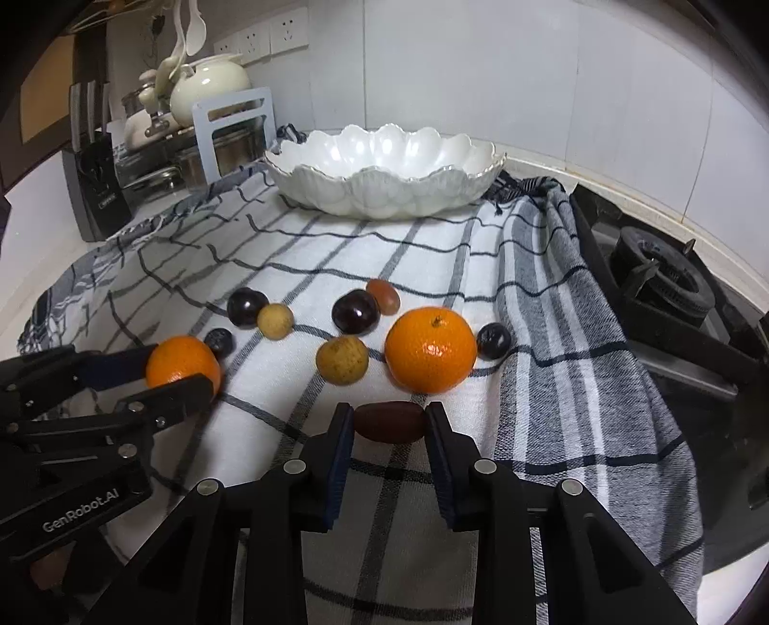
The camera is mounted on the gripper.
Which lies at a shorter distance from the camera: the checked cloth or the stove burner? The checked cloth.
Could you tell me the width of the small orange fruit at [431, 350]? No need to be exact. About 4 cm.
